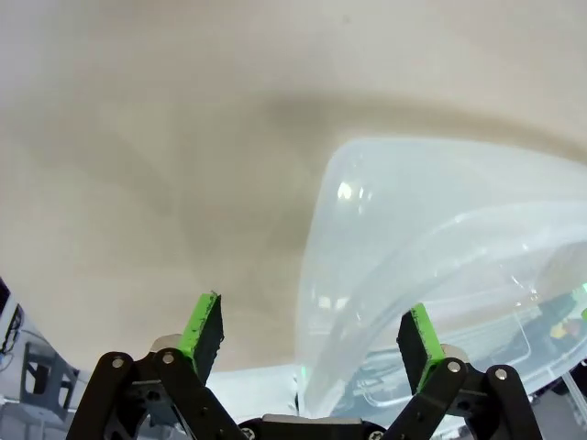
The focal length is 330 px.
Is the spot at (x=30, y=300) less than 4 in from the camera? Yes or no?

No

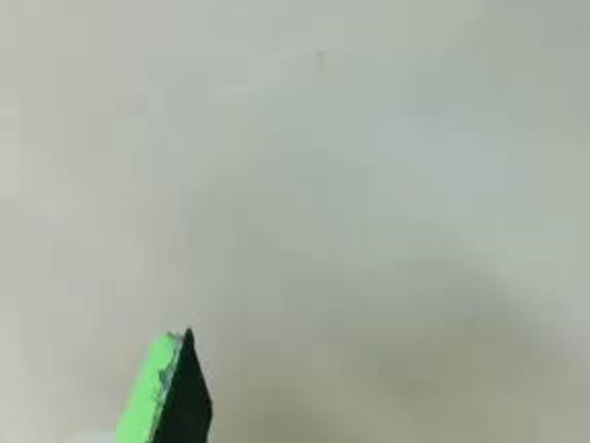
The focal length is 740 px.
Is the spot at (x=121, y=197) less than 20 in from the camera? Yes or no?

Yes

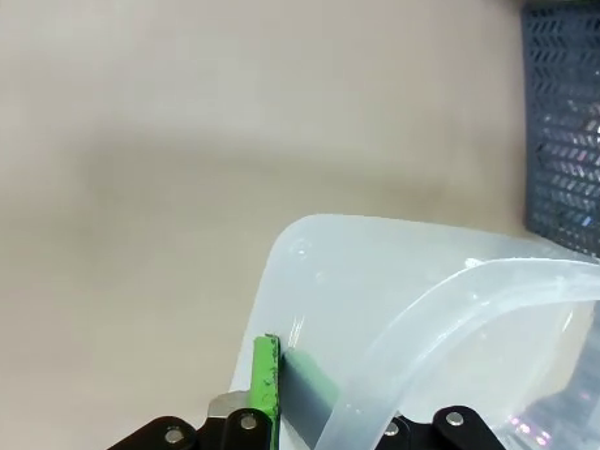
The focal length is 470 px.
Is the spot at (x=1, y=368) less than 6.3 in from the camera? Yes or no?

No

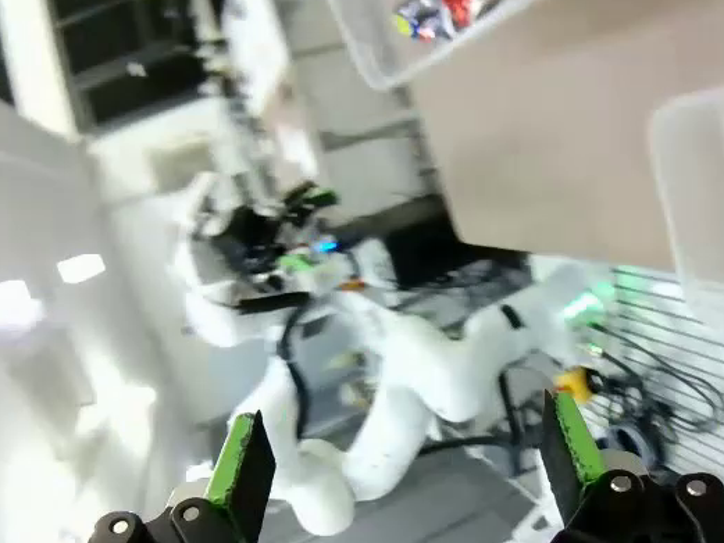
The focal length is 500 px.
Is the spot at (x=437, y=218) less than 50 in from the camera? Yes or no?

No

